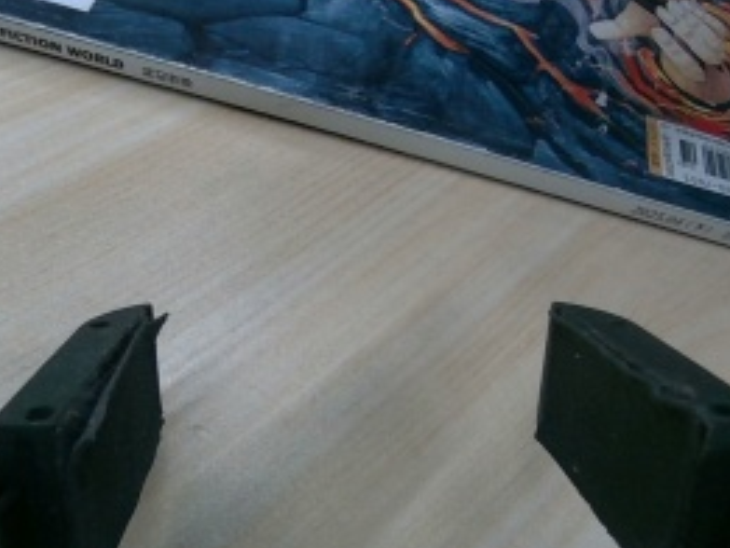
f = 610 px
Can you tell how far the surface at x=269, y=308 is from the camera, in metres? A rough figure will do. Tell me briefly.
From the viewpoint of this photo, the surface at x=269, y=308 is 0.13 m away.
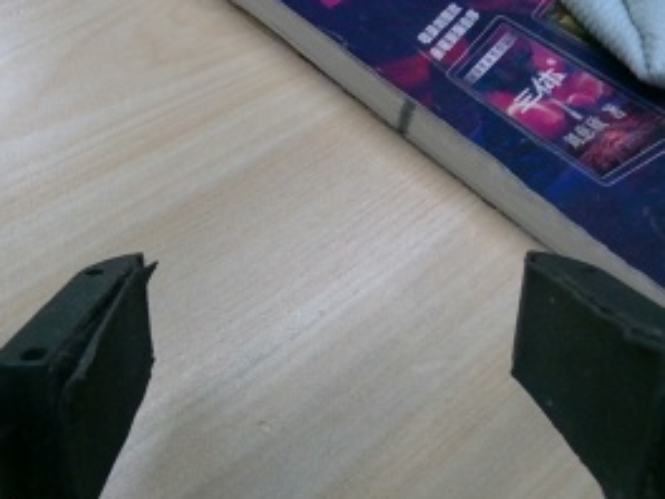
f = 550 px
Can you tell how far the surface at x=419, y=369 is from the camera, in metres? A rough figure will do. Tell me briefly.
From the viewpoint of this photo, the surface at x=419, y=369 is 0.13 m away.
